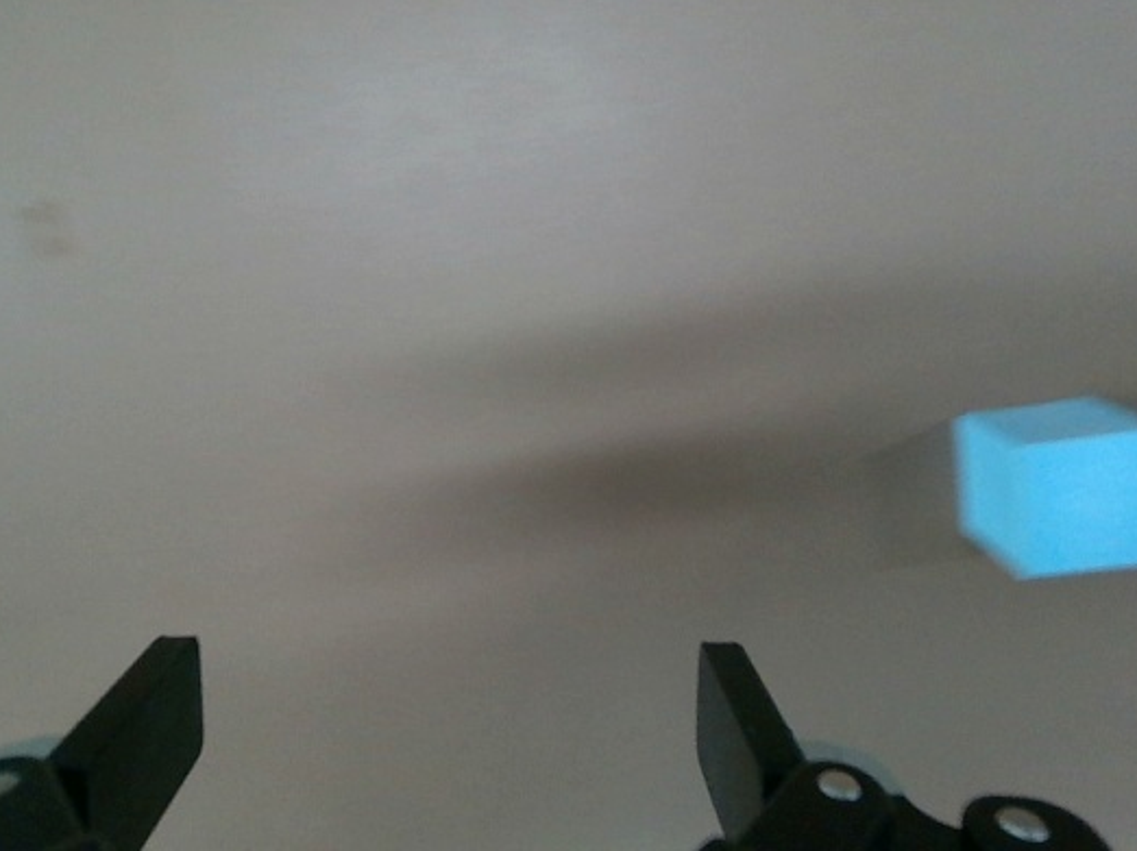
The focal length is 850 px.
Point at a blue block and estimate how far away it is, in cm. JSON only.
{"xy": [1068, 482], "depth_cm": 35.3}
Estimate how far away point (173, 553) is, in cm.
43.8
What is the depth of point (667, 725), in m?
0.432
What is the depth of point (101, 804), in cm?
11.4
